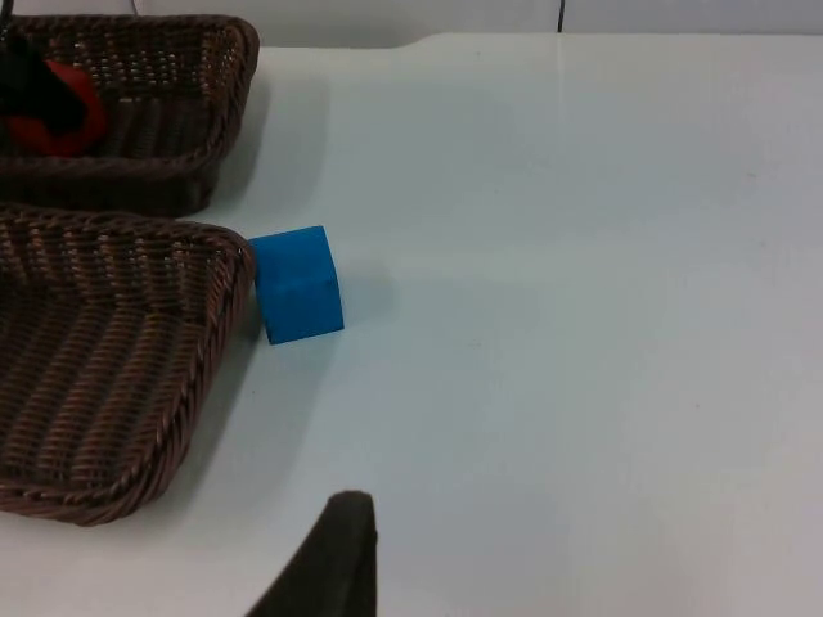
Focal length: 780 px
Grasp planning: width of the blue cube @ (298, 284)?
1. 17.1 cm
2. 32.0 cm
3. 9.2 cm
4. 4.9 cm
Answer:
4.
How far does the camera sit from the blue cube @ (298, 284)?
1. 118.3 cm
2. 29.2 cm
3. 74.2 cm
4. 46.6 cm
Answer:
4.
